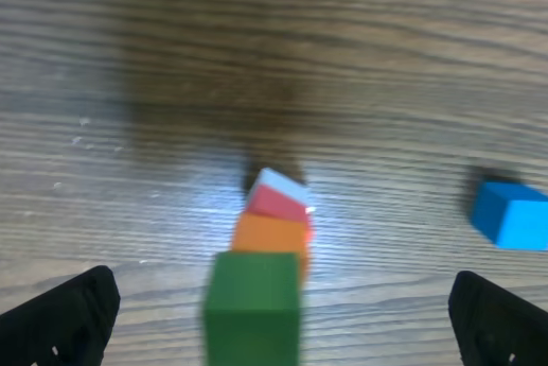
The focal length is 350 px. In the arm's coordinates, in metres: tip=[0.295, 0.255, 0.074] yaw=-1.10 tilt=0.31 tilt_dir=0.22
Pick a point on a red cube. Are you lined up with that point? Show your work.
Red cube: pixel (278, 204)
Going straight down, the gripper lands at: (284, 284)
Gap right in the image ≈ -0.003 m
Gap up in the image ≈ 0.006 m
Image right, in the arm's axes = (cos(yaw), sin(yaw)) = (cos(-1.10), sin(-1.10)) = (0.454, -0.891)
Image up, in the arm's axes = (-sin(yaw), cos(yaw)) = (0.891, 0.454)
Move = gap right · image right + gap up · image up = -0.003 · (0.454, -0.891) + 0.006 · (0.891, 0.454) = (0.004, 0.005) m
New position = tip + move = (0.295, 0.255) + (0.004, 0.005) = (0.299, 0.260) m
Distance to move = √(0.004² + 0.005²) = 0.006 m
Lined up (within 0.02 m)? 0.006 < 0.02, so yes
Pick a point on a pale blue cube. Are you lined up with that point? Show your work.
Pale blue cube: pixel (283, 184)
Going straight down, the gripper lands at: (284, 284)
Gap right in the image ≈ 0.000 m
Gap up in the image ≈ 0.005 m
Image right, in the arm's axes = (cos(yaw), sin(yaw)) = (cos(-1.10), sin(-1.10)) = (0.454, -0.891)
Image up, in the arm's axes = (-sin(yaw), cos(yaw)) = (0.891, 0.454)
Move = gap right · image right + gap up · image up = 0.000 · (0.454, -0.891) + 0.005 · (0.891, 0.454) = (0.004, 0.002) m
New position = tip + move = (0.295, 0.255) + (0.004, 0.002) = (0.299, 0.257) m
Distance to move = √(0.004² + 0.002²) = 0.004 m
Lined up (within 0.02 m)? 0.004 < 0.02, so yes
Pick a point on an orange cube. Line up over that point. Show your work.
Orange cube: pixel (274, 233)
Going straight down, the gripper lands at: (284, 284)
Gap right in the image ≈ -0.004 m
Gap up in the image ≈ 0.004 m
Image right, in the arm's axes = (cos(yaw), sin(yaw)) = (cos(-1.10), sin(-1.10)) = (0.454, -0.891)
Image up, in the arm's axes = (-sin(yaw), cos(yaw)) = (0.891, 0.454)
Move = gap right · image right + gap up · image up = -0.004 · (0.454, -0.891) + 0.004 · (0.891, 0.454) = (0.002, 0.005) m
New position = tip + move = (0.295, 0.255) + (0.002, 0.005) = (0.297, 0.260) m
Distance to move = √(0.002² + 0.005²) = 0.005 m
Lined up already (within 0.02 m)? 0.005 < 0.02, so yes
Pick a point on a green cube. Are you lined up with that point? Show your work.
Green cube: pixel (252, 307)
Going straight down, the gripper lands at: (284, 284)
Gap right in the image ≈ -0.008 m
Gap up in the image ≈ 0.002 m
Image right, in the arm's axes = (cos(yaw), sin(yaw)) = (cos(-1.10), sin(-1.10)) = (0.454, -0.891)
Image up, in the arm's axes = (-sin(yaw), cos(yaw)) = (0.891, 0.454)
Move = gap right · image right + gap up · image up = -0.008 · (0.454, -0.891) + 0.002 · (0.891, 0.454) = (-0.002, 0.008) m
New position = tip + move = (0.295, 0.255) + (-0.002, 0.008) = (0.293, 0.263) m
Distance to move = √((-0.002)² + 0.008²) = 0.008 m
Lined up (within 0.02 m)? 0.008 < 0.02, so yes
